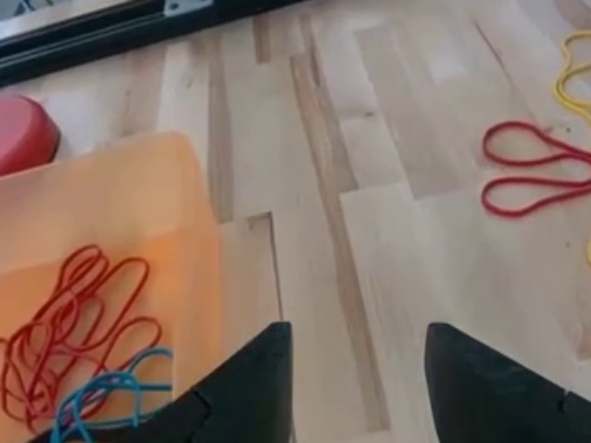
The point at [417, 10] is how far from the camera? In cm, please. About 46.7cm from the camera.
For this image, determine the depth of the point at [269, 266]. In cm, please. Roughly 31.1cm.
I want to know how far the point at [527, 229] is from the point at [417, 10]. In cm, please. I'd say 26.1cm.
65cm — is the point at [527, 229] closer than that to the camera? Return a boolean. True
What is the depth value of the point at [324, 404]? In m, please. Around 0.244m.
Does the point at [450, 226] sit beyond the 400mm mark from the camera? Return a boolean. False
